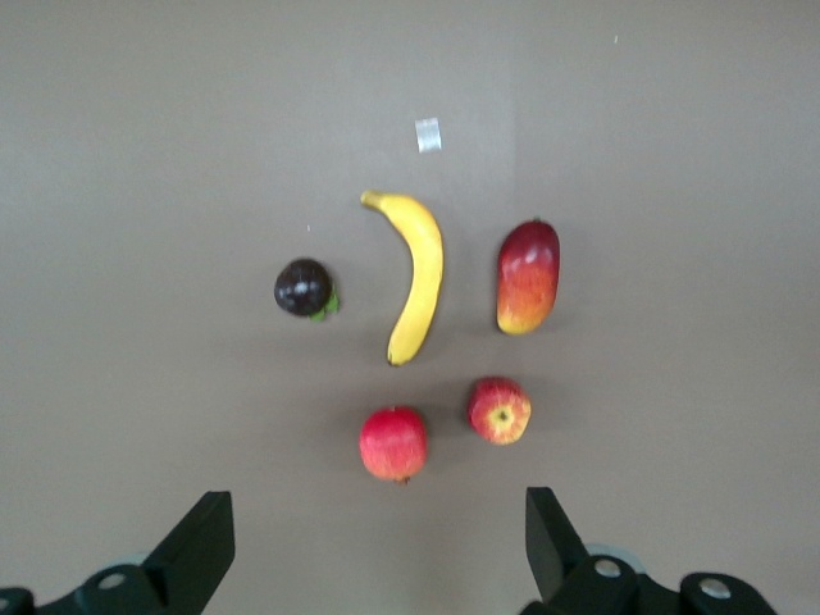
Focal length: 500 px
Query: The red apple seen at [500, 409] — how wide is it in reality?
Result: 6 centimeters
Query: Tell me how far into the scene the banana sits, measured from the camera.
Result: 51 centimeters
